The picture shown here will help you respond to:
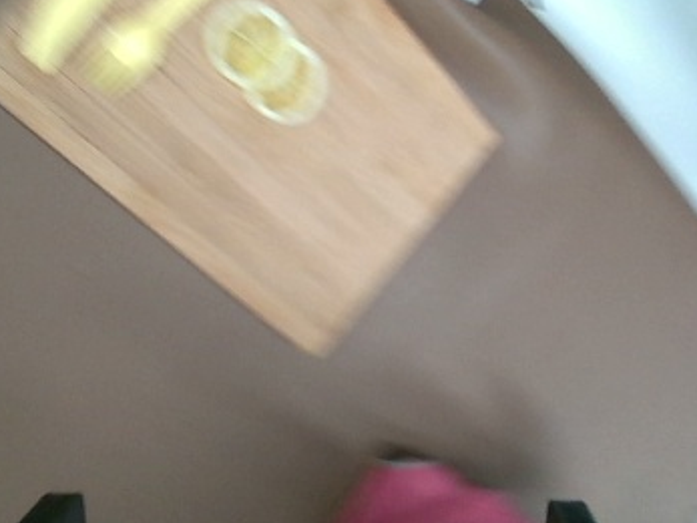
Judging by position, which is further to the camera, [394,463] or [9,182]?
[394,463]

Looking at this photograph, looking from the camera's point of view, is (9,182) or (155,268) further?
(155,268)

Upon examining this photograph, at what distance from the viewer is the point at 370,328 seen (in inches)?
25.67

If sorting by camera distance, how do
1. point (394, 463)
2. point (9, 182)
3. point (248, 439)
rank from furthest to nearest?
point (394, 463) → point (248, 439) → point (9, 182)

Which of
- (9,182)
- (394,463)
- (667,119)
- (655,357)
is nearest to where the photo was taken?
(9,182)

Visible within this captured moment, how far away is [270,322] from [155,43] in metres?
0.22

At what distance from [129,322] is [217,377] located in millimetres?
82

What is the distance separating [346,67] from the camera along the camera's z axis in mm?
585

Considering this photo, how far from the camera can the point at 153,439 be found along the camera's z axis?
595mm

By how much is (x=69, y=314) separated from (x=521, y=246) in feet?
1.26

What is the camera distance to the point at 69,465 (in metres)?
0.57

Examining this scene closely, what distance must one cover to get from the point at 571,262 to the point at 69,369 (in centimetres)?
44.8

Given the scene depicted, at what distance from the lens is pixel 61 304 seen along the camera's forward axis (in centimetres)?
54.5

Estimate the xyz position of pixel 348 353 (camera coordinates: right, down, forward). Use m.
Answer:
(0.000, 0.076, 0.648)

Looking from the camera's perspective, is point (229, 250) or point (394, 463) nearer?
point (229, 250)

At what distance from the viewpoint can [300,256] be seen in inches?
23.82

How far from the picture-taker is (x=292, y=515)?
65.9 cm

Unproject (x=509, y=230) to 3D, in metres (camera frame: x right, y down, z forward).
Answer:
(0.143, -0.028, 0.689)

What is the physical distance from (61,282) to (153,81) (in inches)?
6.00

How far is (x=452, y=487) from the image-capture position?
0.67 metres

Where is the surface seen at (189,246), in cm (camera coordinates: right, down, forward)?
(-11.5, -1.1, 56.7)

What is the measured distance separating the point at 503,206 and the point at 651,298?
216 mm

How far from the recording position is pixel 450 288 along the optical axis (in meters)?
0.68
